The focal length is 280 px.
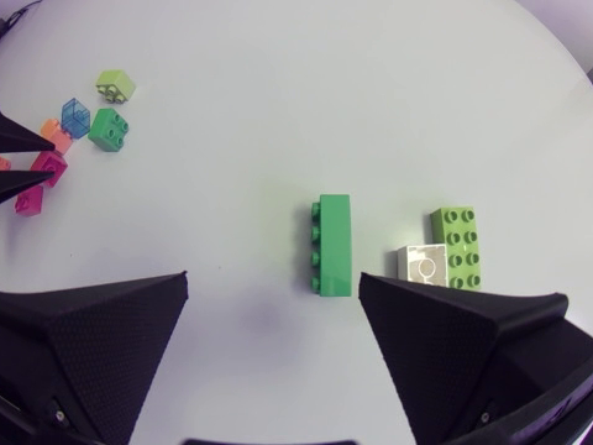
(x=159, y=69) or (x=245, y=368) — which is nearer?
(x=245, y=368)

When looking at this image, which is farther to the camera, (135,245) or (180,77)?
(180,77)

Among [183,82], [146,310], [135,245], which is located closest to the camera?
[146,310]

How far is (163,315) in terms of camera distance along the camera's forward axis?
87mm

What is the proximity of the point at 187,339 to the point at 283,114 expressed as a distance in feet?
0.637

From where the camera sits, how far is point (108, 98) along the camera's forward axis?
222mm

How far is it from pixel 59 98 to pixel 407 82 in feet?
1.363

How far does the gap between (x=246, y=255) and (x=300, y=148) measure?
9.1cm

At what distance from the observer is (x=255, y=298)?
0.629 ft

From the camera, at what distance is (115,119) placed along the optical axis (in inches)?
7.98

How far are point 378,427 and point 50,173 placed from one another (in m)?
0.352

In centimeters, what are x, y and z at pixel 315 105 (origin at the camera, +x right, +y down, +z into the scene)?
(1.7, -9.8, 22.3)

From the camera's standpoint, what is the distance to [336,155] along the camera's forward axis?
0.213m

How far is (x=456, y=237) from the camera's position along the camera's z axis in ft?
0.589

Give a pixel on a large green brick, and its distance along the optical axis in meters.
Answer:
(332, 242), 0.167 meters

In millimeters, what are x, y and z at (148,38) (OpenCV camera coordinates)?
(-177, -223, 254)

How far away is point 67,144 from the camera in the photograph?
0.218 meters

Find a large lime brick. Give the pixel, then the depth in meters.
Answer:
(461, 241), 0.178 meters

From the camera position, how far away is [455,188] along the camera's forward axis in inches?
8.11
